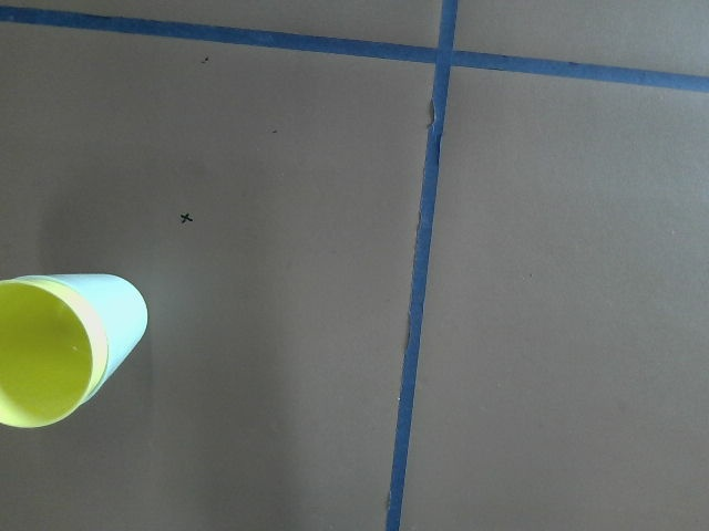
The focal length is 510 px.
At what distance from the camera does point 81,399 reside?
0.264 m

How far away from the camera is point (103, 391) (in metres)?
0.364

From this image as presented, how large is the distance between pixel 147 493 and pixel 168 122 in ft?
0.875

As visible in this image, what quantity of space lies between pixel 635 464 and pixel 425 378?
0.564ft

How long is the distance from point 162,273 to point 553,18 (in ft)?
1.043

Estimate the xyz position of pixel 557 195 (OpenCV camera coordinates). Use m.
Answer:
(0.141, -0.048, 0.357)

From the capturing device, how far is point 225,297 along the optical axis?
1.178ft

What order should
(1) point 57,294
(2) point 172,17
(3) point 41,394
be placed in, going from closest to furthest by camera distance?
1. (1) point 57,294
2. (3) point 41,394
3. (2) point 172,17

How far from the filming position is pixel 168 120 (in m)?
0.344

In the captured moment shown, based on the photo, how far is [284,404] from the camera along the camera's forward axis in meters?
0.369

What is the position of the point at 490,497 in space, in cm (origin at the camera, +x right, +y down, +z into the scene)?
(10.0, 17.4, 38.1)

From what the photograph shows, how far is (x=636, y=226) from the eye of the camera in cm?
36.1

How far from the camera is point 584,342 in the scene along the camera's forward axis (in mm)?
370

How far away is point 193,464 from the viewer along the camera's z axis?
37.2cm

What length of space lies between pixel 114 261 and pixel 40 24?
0.162m

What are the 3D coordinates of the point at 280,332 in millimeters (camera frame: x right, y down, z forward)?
(-53, 49, 363)

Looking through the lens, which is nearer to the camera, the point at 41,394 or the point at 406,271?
the point at 41,394

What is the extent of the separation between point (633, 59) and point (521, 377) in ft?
0.768

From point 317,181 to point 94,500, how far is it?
11.15 inches

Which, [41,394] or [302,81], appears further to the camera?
[302,81]

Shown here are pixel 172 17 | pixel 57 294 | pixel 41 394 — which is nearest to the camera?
pixel 57 294

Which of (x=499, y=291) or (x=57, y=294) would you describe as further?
(x=499, y=291)

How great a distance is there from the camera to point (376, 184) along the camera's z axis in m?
0.353
